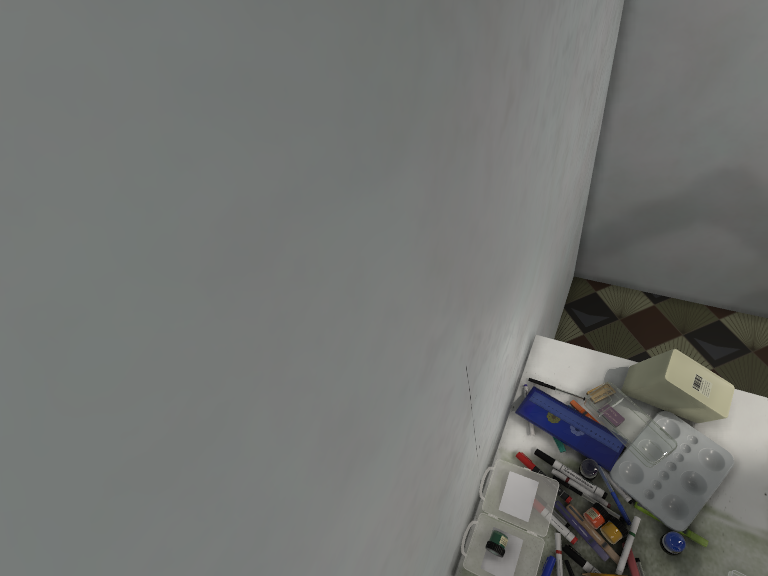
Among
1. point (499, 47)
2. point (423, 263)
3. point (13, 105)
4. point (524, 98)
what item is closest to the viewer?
point (13, 105)

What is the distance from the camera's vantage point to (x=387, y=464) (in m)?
0.421

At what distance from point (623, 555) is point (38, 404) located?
3.430ft

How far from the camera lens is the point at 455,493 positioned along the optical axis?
0.769 meters

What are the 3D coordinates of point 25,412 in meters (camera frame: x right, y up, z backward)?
(-0.098, -0.034, -0.130)

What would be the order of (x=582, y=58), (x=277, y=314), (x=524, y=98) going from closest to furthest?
(x=277, y=314), (x=524, y=98), (x=582, y=58)

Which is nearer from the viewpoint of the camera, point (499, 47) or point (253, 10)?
point (253, 10)

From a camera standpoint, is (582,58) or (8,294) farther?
(582,58)

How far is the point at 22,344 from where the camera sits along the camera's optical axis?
12.5 cm

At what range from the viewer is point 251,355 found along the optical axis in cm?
21.2

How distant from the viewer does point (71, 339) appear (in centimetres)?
13.6

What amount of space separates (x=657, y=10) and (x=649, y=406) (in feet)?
3.421

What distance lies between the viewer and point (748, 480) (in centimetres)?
93.9

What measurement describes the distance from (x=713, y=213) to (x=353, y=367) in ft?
5.967

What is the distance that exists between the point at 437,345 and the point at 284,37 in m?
0.340

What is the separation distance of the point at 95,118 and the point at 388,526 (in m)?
0.452

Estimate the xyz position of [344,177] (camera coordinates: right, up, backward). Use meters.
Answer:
(-0.021, 0.057, -0.245)

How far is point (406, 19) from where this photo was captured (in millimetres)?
263

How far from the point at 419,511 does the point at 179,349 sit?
1.595ft

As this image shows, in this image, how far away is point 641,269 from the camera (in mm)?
2005

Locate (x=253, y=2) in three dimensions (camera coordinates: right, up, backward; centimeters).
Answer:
(-4.6, 10.0, -16.6)

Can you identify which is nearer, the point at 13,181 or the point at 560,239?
the point at 13,181

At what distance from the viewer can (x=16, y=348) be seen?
124 millimetres
